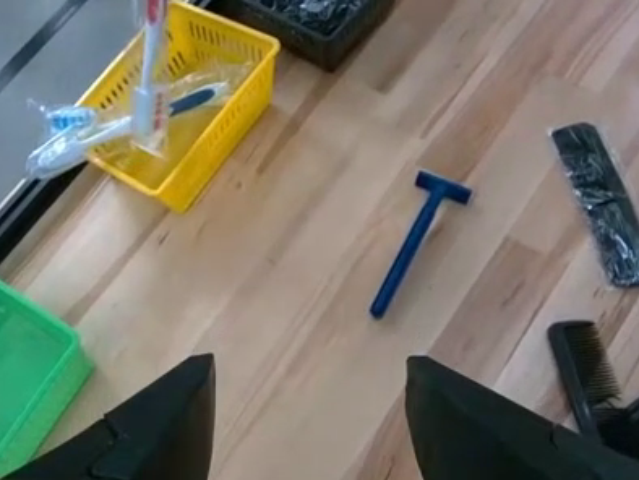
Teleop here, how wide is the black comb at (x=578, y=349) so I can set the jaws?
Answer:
3.2 centimetres
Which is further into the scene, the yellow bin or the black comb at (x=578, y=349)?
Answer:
the yellow bin
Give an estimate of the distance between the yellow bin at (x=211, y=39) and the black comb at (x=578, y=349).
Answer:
35.5 centimetres
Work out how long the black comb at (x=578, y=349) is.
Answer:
6.3 centimetres
